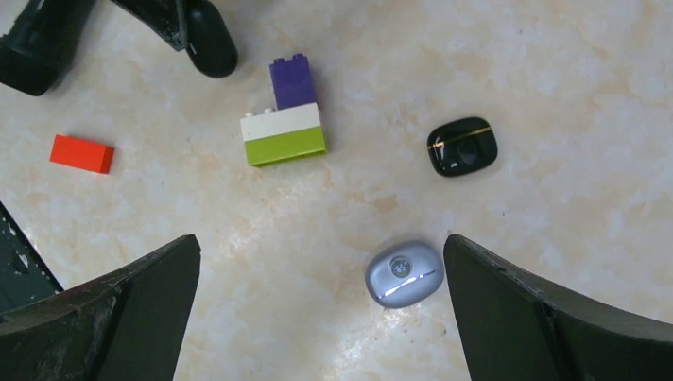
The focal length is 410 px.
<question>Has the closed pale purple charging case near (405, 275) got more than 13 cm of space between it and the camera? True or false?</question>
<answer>true</answer>
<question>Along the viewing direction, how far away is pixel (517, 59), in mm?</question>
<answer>It's roughly 345 mm from the lens.</answer>
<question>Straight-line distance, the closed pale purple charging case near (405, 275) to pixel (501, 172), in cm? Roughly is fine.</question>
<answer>Straight line: 12 cm.</answer>
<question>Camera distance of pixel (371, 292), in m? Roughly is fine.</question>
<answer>Roughly 0.33 m from the viewpoint.</answer>
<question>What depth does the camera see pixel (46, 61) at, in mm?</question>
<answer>About 343 mm from the camera.</answer>
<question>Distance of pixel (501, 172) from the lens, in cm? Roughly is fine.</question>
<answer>Around 34 cm.</answer>
